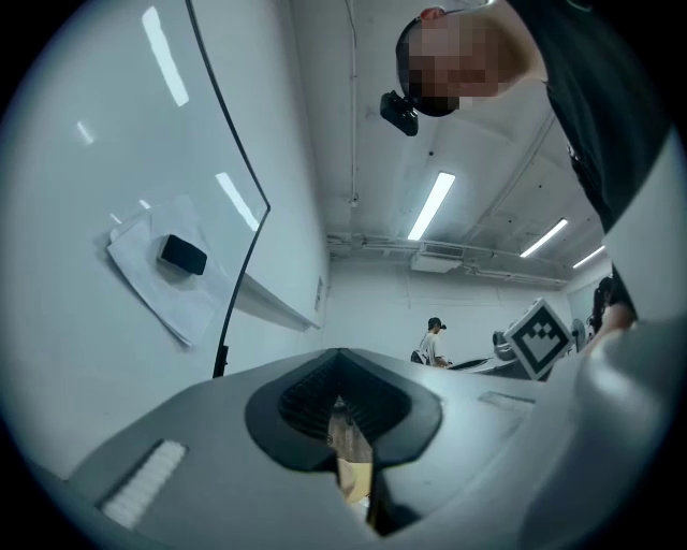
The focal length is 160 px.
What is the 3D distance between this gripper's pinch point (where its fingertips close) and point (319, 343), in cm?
317.1

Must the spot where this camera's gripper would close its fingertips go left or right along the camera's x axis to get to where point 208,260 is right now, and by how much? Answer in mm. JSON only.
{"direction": "left", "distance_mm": 368}

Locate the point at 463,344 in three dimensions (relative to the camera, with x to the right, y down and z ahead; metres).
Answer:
(2.644, 1.572, 2.950)

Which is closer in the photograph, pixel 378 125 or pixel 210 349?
pixel 210 349

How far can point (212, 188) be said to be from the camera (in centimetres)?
33.2

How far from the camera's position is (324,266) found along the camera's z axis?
3057 mm

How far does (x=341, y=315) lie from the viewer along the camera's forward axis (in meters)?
3.250

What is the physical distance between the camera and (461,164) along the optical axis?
175.9 cm

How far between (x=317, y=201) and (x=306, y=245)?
0.761 m

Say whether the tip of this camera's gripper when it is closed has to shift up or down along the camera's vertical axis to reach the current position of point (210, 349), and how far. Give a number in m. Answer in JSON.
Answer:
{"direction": "down", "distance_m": 0.166}

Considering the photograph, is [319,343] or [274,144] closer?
[274,144]

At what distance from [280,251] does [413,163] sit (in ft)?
6.794

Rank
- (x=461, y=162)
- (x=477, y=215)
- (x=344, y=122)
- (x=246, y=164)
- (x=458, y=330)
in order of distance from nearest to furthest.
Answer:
(x=246, y=164)
(x=344, y=122)
(x=461, y=162)
(x=477, y=215)
(x=458, y=330)

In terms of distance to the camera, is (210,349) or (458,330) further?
(458,330)

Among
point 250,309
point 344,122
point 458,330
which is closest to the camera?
point 250,309

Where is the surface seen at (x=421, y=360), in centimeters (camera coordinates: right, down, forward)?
(105.9, 119.0, 193.8)

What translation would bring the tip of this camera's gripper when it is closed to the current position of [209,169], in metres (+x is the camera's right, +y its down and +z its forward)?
(-0.358, -0.327, 0.198)

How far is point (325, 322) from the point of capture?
318.7 centimetres

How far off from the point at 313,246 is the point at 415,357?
2.148m

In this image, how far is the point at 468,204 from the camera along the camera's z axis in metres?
2.316

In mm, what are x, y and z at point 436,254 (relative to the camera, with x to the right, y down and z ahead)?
(1821, -383, 2927)

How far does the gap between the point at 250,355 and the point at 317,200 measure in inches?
78.12

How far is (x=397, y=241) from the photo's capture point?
10.448ft

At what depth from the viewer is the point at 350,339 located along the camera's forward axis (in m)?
3.048

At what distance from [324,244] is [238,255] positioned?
8.003 ft

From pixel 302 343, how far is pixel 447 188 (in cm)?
281.7

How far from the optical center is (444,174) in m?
1.431
